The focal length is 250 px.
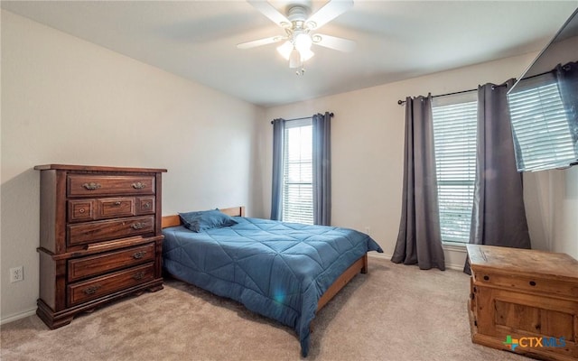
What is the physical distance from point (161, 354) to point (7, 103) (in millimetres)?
2342

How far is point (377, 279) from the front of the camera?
9.31 feet

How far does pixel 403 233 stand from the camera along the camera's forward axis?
3371 mm

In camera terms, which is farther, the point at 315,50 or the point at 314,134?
the point at 314,134

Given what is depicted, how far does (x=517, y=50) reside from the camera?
271 cm

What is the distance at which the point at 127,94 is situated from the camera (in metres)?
2.85

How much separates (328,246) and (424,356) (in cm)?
100

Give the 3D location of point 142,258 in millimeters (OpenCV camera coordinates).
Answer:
(-1455, 774, 2469)

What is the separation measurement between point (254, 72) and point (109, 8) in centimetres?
158

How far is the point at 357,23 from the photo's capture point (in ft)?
7.36

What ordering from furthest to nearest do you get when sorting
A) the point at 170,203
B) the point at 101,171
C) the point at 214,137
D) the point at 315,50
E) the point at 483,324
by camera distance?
the point at 214,137 → the point at 170,203 → the point at 315,50 → the point at 101,171 → the point at 483,324

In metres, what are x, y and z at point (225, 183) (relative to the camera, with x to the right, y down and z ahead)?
(-1.04, 0.05, 4.07)

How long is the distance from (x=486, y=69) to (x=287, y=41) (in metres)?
2.48

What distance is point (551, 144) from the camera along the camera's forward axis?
1874 millimetres

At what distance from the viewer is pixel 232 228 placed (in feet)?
10.2

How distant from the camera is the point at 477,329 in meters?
1.76

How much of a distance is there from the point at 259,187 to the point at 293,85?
6.54 feet

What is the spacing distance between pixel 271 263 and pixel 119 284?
1.48 m

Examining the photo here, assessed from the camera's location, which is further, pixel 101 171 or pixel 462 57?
pixel 462 57

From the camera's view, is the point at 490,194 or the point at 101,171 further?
the point at 490,194

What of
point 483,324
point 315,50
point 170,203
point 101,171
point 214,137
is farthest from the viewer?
point 214,137

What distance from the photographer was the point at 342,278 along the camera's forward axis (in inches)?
95.0

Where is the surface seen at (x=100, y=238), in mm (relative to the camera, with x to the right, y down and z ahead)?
(-1650, 510, 2182)
